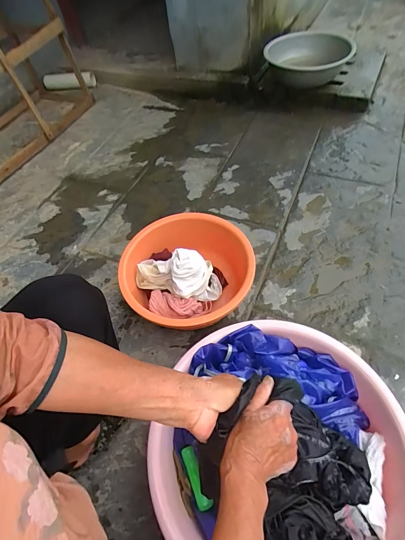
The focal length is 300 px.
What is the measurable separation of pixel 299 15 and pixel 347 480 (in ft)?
7.183

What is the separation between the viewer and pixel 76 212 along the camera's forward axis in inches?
45.74

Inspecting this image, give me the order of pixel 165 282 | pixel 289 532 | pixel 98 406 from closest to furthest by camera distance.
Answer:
pixel 98 406 → pixel 289 532 → pixel 165 282

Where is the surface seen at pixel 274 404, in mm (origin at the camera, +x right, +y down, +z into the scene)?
(86, 161, 353)

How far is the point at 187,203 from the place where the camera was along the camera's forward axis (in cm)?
109.4

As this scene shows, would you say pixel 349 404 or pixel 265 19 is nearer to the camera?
pixel 349 404

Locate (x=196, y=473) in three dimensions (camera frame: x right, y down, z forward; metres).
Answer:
(-0.011, 0.372, 0.542)

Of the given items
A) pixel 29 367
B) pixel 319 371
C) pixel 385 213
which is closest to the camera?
pixel 29 367

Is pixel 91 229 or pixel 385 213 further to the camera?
pixel 91 229

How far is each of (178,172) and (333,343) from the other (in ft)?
3.027

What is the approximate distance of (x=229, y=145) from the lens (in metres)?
1.274

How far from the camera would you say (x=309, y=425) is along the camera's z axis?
0.503 meters

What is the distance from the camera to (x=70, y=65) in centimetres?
176.5

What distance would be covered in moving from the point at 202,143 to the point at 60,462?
1228 millimetres

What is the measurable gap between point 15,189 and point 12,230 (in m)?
0.294

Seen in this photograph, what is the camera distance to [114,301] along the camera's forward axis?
0.884 meters

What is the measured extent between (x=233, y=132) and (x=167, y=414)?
1.280 meters

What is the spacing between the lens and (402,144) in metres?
1.164

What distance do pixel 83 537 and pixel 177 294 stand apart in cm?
50.0

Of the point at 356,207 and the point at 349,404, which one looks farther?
the point at 356,207

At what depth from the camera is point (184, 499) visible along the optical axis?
1.734 ft

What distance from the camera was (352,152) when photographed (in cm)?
115.2

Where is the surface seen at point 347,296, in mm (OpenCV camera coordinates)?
(399, 74, 815)
